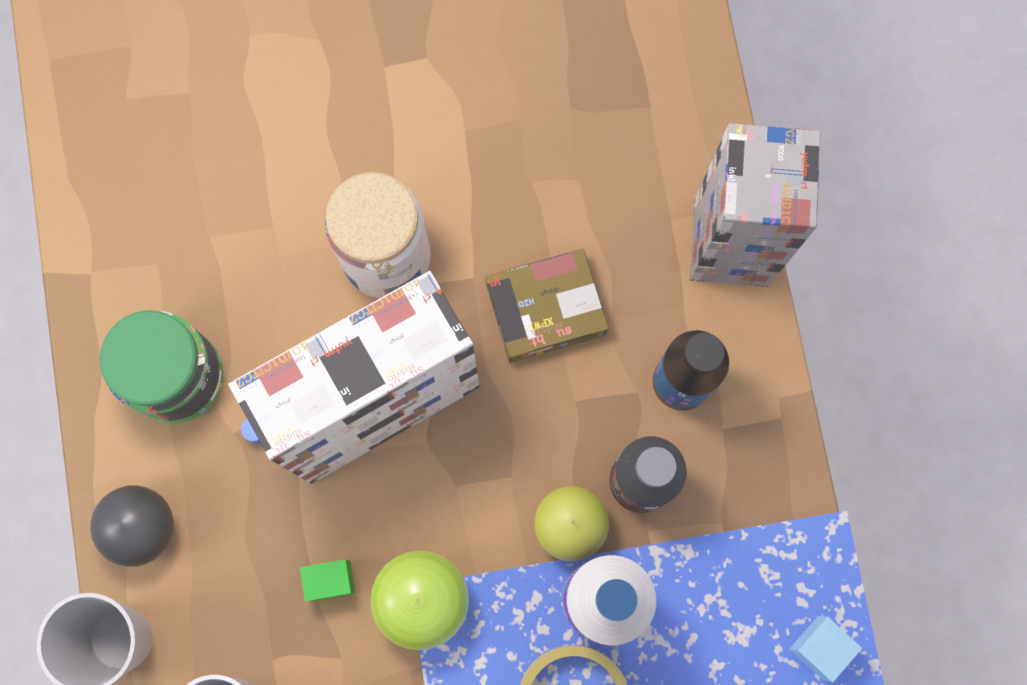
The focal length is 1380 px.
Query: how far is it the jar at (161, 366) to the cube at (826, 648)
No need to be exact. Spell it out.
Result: twenty-three inches
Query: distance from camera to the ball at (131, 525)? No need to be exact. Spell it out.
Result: forty-four inches
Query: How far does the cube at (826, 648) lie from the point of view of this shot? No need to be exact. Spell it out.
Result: forty-four inches
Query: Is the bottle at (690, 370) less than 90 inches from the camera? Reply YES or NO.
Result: YES
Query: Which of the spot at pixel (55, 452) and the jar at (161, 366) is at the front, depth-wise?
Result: the jar at (161, 366)
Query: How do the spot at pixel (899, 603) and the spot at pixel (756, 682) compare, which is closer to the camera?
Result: the spot at pixel (756, 682)
